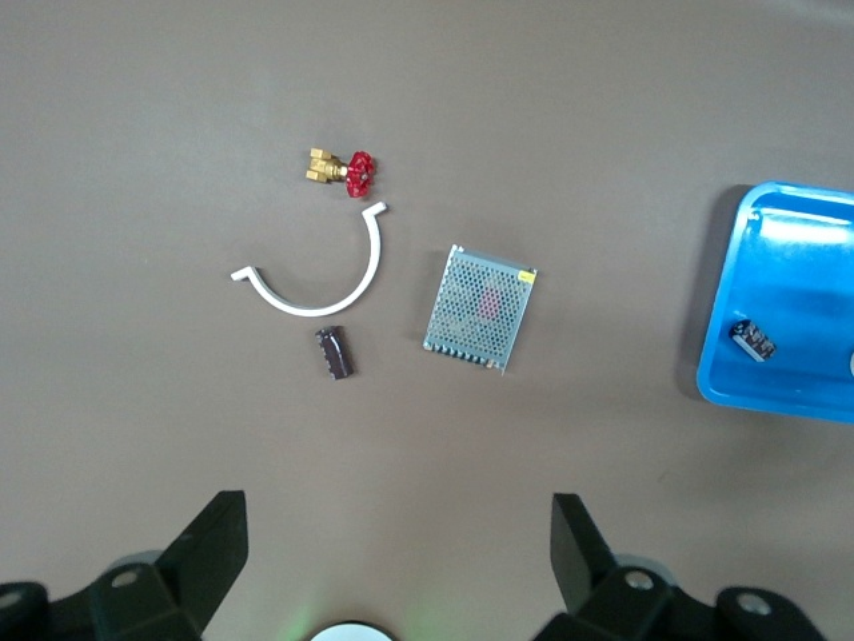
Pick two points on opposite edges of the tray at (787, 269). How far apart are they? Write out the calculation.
True size ≈ 26.4 cm
Edge pixels: (773, 412), (803, 186)
Size in pixels = √((803 - 773)² + (412 - 186)²) = 228 px
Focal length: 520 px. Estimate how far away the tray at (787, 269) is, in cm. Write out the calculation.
Distance = focal length · true size / size in pixels = 520 · 26.4 / 228 = 60.2 cm
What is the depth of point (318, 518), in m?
0.684
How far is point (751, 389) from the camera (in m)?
0.633
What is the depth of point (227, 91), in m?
0.591
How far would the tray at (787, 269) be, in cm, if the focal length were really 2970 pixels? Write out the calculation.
Distance = focal length · true size / size in pixels = 2970 · 26.4 / 228 = 343.9 cm
